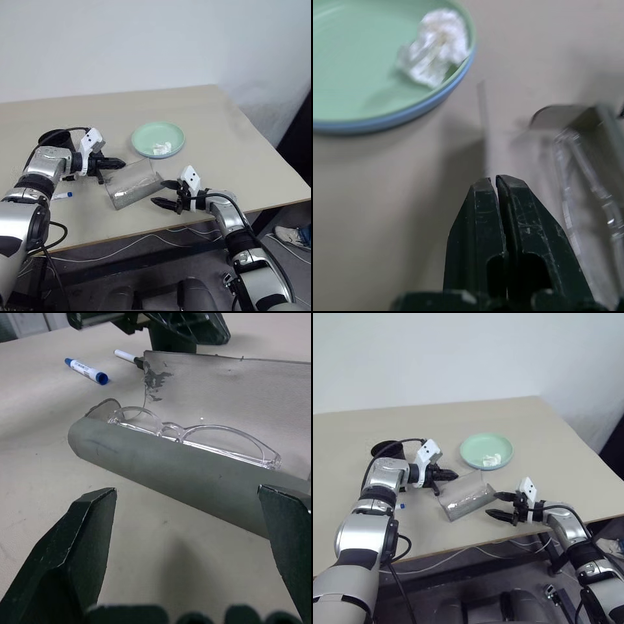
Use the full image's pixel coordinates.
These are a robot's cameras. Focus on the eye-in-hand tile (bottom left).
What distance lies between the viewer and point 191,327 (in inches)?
6.54

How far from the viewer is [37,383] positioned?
1.138ft

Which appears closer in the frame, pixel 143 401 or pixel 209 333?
pixel 209 333

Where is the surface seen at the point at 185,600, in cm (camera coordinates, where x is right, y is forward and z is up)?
(1.2, 10.4, -5.4)

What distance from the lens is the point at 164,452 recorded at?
140 mm

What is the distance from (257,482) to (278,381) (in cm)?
7.8

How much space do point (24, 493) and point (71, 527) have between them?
123 mm

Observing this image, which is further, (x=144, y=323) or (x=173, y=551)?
(x=144, y=323)

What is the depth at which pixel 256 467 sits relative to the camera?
0.396 feet

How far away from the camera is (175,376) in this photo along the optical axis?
0.20m

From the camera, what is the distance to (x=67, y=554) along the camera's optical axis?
0.201 feet

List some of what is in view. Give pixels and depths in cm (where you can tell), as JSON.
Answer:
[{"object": "blue-capped marker", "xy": [86, 370], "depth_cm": 33.0}, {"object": "clear glasses", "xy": [196, 436]}]

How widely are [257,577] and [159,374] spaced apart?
16.9cm

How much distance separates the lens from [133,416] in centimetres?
22.1

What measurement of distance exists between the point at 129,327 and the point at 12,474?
0.499ft

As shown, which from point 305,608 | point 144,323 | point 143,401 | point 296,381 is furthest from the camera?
point 143,401

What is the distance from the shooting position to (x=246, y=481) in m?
0.12

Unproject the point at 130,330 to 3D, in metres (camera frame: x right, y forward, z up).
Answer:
(-0.021, 0.219, 0.119)
